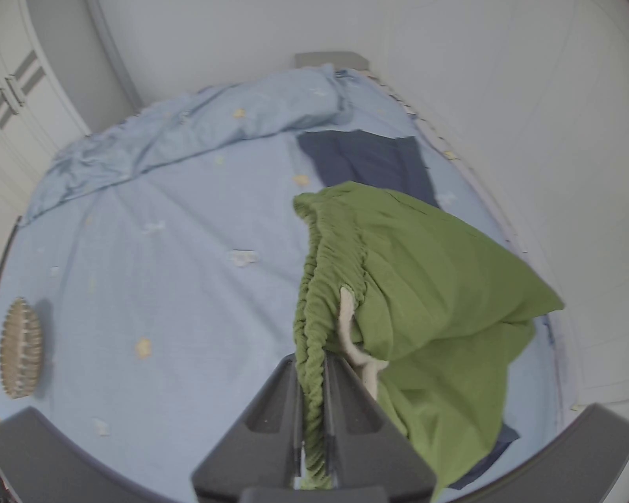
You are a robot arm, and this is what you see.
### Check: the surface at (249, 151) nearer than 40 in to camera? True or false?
True.

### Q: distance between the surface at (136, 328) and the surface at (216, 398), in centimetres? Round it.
Roughly 19 cm.

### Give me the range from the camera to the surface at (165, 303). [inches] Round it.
Roughly 11 in.

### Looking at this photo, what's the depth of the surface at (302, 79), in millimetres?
Roughly 511 mm.

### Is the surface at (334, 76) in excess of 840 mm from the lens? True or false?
False.

